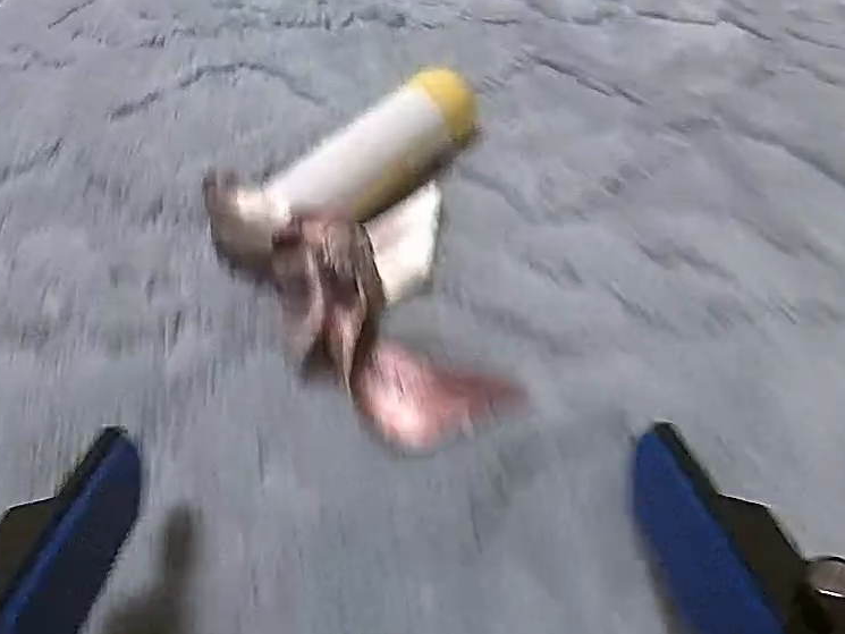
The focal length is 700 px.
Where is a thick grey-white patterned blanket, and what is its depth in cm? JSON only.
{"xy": [838, 176], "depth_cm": 17.2}
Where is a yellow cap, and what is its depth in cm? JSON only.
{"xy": [448, 89], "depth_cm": 18.4}
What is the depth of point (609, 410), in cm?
13.2
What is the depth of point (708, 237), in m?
0.160
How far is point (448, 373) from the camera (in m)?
0.143
